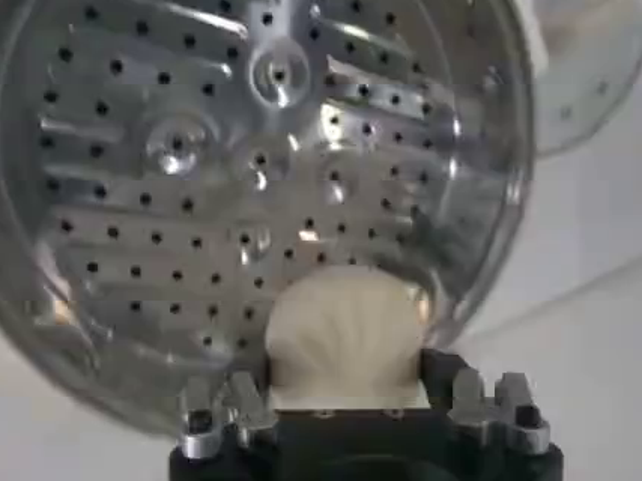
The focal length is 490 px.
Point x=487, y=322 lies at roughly 24 in from the camera.
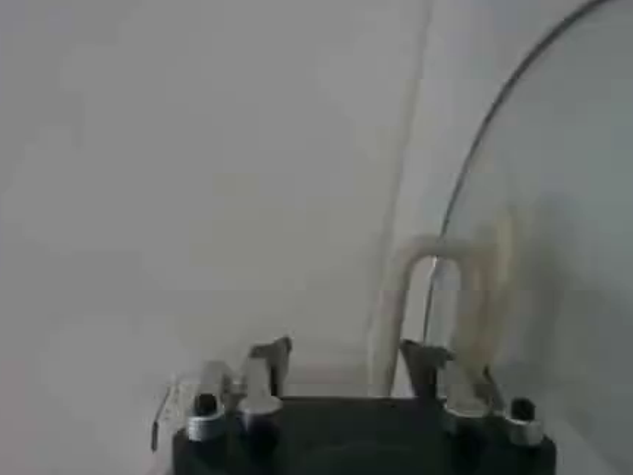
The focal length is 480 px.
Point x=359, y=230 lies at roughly 21 in from the camera.
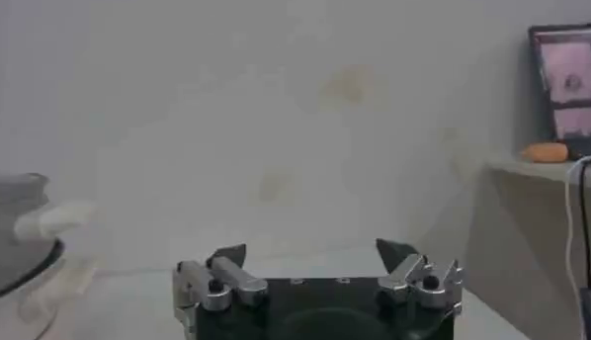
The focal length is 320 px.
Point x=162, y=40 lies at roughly 22 in from the camera.
